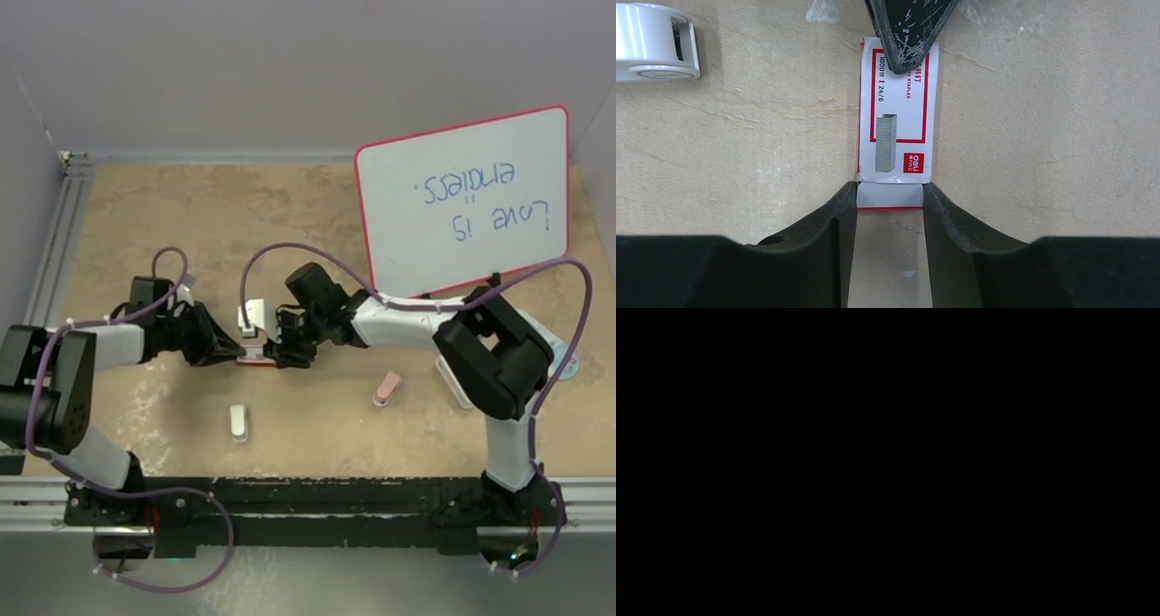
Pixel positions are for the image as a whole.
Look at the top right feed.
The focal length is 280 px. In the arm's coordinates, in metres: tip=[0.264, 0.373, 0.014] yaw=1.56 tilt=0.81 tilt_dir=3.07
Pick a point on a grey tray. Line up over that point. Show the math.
Grey tray: at (889, 197)
Going straight down, the gripper lands at: (890, 187)
Gap right in the image: about -0.001 m
Gap up in the image: about -0.004 m
Image right, in the arm's axes = (cos(yaw), sin(yaw)) = (cos(1.56), sin(1.56)) = (0.011, 1.000)
Image up, in the arm's axes = (-sin(yaw), cos(yaw)) = (-1.000, 0.011)
Move = gap right * image right + gap up * image up = -0.001 * (0.011, 1.000) + (-0.004) * (-1.000, 0.011) = (0.004, -0.001) m
New position = tip + move = (0.264, 0.373) + (0.004, -0.001) = (0.268, 0.372) m
Distance to move = sqrt(0.004^2 + (-0.001)^2) = 0.004 m
Lined up already (within 0.02 m)? 0.004 < 0.02, so yes
